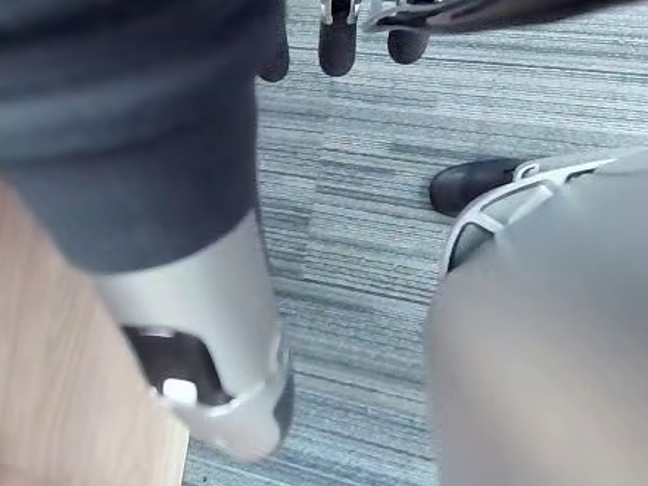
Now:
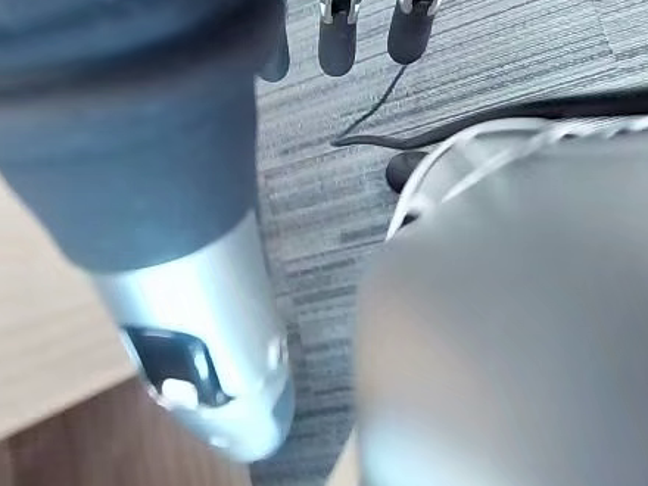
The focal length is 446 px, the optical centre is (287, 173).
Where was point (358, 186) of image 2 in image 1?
[432, 100]
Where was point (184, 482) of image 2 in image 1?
hidden
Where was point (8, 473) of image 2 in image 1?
out of view
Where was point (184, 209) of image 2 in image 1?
on the gripper
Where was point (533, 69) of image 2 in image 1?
out of view
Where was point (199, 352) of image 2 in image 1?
on the gripper
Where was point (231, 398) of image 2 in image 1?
on the gripper
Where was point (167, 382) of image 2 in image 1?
on the gripper
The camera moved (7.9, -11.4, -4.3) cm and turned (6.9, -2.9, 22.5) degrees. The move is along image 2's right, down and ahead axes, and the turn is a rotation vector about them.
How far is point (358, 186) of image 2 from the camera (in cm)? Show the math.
In image 1: (432, 100)
Lens distortion: small
With the camera's turn undone = (432, 100) rotated by (-6.9, 2.9, -22.5) degrees = (425, 98)
Parallax in y = 98 - 186 = -88 px
Pixels from centre = 98 - 173 = -75 px
Depth = (focal length * move down - pixels from centre * move ahead) / parallax = (446 * (-11.4) - (-75) * (-4.3)) / (-88) = (-5084.4 - 322.5) / (-88) = -5406.9 / (-88) = 61.4 cm
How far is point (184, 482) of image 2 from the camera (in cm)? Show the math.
In image 1: hidden, so can't triangulate
Estimated depth ≈ 58.7 cm
